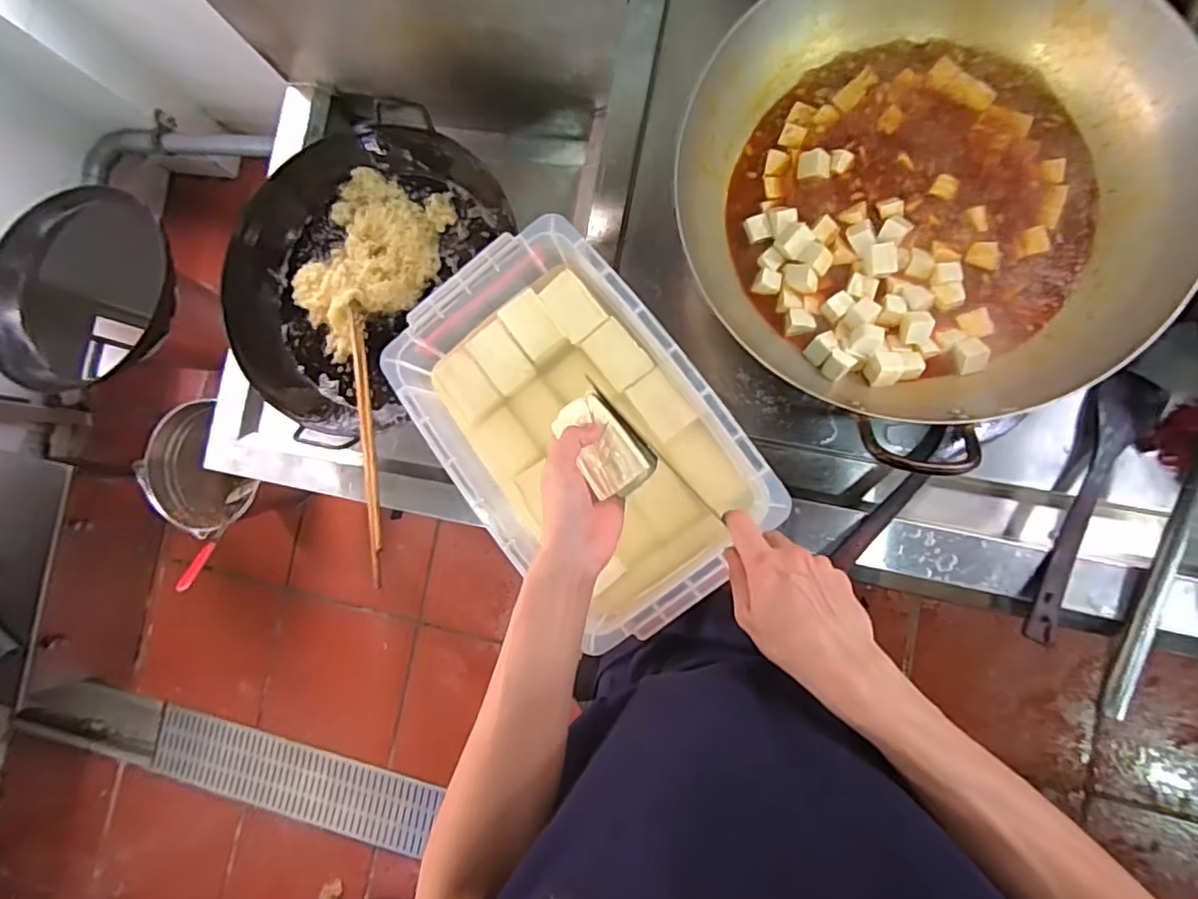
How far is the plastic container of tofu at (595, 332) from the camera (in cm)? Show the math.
Endpoints: (459, 271), (710, 593)
Physical size ≈ 43.8 cm
Size in the image = √((710 - 459)² + (593 - 271)²) = 408 px
Focal length ≈ 590 px
Distance = focal length × physical size / size in the image = 590 × 43.8 / 408 = 63.3 cm
